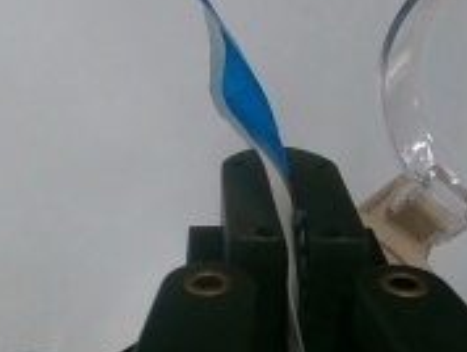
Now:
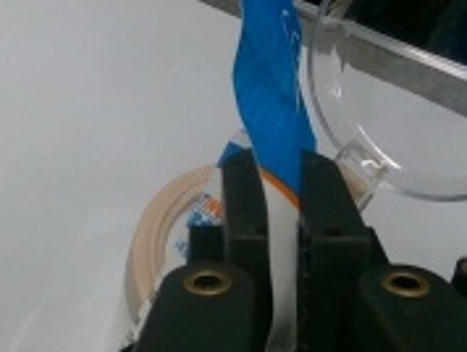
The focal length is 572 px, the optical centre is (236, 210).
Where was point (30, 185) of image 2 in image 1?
[28, 176]
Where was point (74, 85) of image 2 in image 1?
[61, 30]
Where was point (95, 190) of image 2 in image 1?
[105, 172]
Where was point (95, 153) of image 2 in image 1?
[99, 122]
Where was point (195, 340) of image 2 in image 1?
on the gripper
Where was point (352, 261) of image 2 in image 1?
on the gripper
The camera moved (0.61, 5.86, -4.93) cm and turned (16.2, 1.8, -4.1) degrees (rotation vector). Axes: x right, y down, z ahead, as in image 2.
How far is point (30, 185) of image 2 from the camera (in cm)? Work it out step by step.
Same point in image 1: (28, 176)
Lens distortion: small
Corrected for the turn = (28, 176) rotated by (-16.2, -1.8, 4.1) degrees = (0, 324)
Disparity in y = 324 - 185 = 139 px
Pixels from centre = 324 - 210 = 114 px
Depth = (focal length * move down - pixels from centre * move ahead) / disparity = (572 * 5.86 - 114 * (-4.93)) / 139 = (3351.92 - (-562.02)) / 139 = 3913.94 / 139 = 28.2 cm
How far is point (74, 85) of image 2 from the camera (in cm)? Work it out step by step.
Same point in image 1: (61, 30)
Lens distortion: small
Corrected for the turn = (61, 30) rotated by (-16.2, -1.8, 4.1) degrees = (57, 184)
Disparity in y = 184 - 85 = 99 px
Pixels from centre = 184 - 210 = -26 px
Depth = (focal length * move down - pixels from centre * move ahead) / disparity = (572 * 5.86 - (-26) * (-4.93)) / 99 = (3351.92 - 128.18) / 99 = 3223.74 / 99 = 32.6 cm
